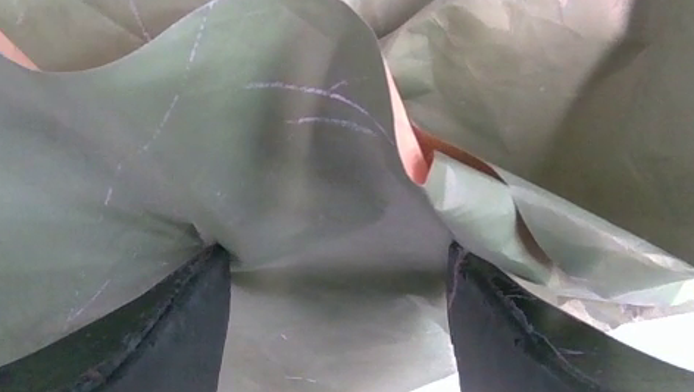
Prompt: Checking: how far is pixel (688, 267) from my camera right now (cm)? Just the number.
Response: 10.3

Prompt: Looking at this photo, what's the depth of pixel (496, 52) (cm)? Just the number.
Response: 11.8

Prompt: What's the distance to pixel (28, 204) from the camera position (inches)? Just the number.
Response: 5.3

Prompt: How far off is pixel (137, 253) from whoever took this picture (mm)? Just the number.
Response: 139

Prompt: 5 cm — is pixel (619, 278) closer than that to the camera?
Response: No.

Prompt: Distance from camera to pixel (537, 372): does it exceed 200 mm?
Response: No.

